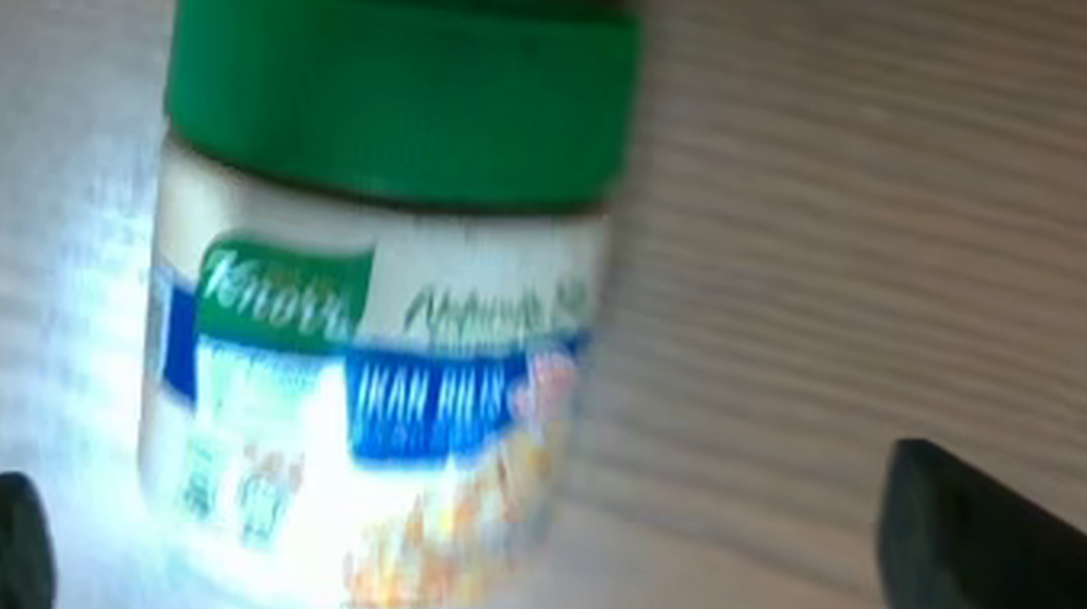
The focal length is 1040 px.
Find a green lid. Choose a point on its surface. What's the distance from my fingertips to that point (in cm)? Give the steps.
Where the fingertips would meet: at (437, 554), depth ≈ 9.5 cm
Green lid: at (373, 81), depth ≈ 11.9 cm
Ahead = object depth - fingertip depth = 11.9 - 9.5 = 2.4 cm
Right of the fingertips ≈ -0.7 cm
Down from the fingertips ≈ -4.5 cm
Total distance = √(ahead² + right² + down²) = √(2.4² + (-0.7)² + (-4.5)²) = 5.1 cm
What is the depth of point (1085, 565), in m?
0.069
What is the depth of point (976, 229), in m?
0.190
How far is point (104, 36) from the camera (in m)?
0.185
